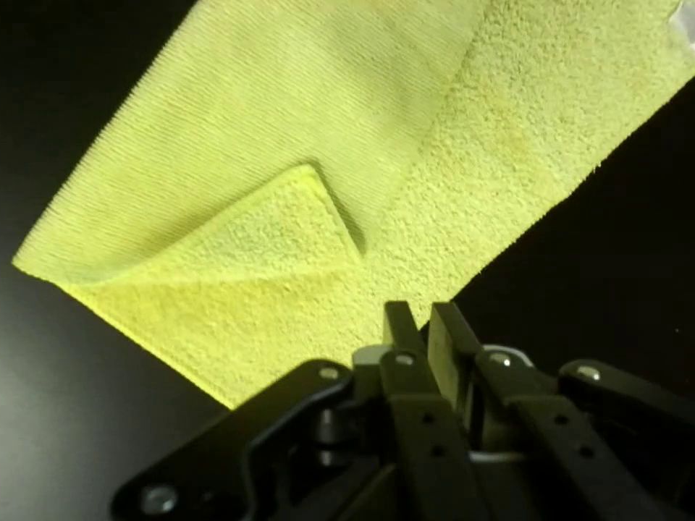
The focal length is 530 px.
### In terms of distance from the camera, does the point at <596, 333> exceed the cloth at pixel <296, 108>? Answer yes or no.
Yes

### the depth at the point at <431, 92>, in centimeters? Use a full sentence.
The camera sees the point at <431, 92> at a depth of 25.1 cm.

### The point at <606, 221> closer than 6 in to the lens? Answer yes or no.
No

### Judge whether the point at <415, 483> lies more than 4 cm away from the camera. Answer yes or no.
Yes

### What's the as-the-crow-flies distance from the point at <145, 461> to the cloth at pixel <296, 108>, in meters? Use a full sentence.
The segment joining the point at <145, 461> and the cloth at pixel <296, 108> has a length of 0.189 m.

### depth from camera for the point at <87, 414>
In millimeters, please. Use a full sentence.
Looking through the camera, the point at <87, 414> is about 248 mm away.

